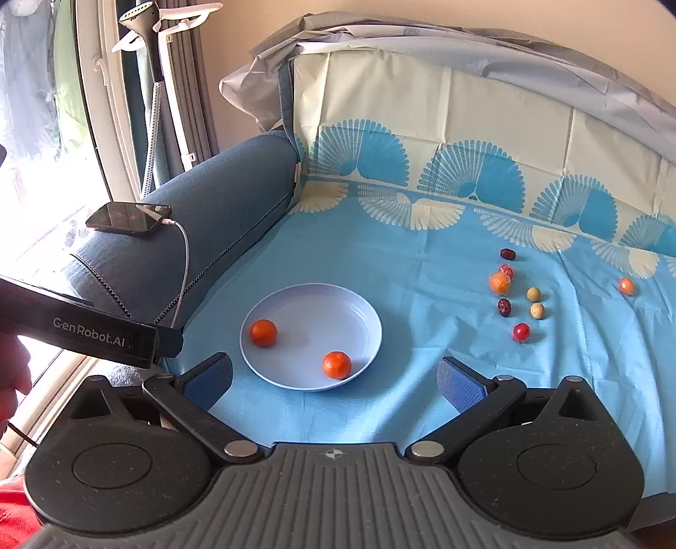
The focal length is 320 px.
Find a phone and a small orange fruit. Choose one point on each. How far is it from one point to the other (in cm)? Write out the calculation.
Phone: at (125, 218), depth ≈ 42.2 cm
Small orange fruit: at (336, 365), depth ≈ 38.1 cm
Offset across the image ≈ 39.8 cm
Depth offset = 42.2 - 38.1 = 4.1 cm
Distance = √(offset across the image² + depth offset²) = √(39.8² + 4.1²) = 40.0 cm
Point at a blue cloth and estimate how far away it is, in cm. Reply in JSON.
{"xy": [426, 281], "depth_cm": 54.2}
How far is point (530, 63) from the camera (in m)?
0.485
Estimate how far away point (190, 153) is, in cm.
86.2
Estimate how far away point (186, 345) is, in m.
0.416
